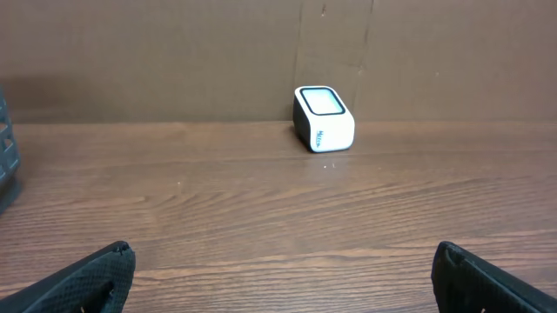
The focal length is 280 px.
So how far away from us is the point at (356, 229) in this picture? Answer: 13.9 in
What is the distance between the camera and the point at (142, 89)? Answer: 22.5 in
Is the point at (410, 253) nearer to the camera than the point at (65, 96), or the other way round? Answer: The point at (410, 253)
Say the depth of the point at (57, 109). Answer: 22.4 in
What is the distance between the camera and the point at (374, 102)? Answer: 26.2 in
Can you tell how far the point at (55, 117) is from the camera? Answer: 22.6 in
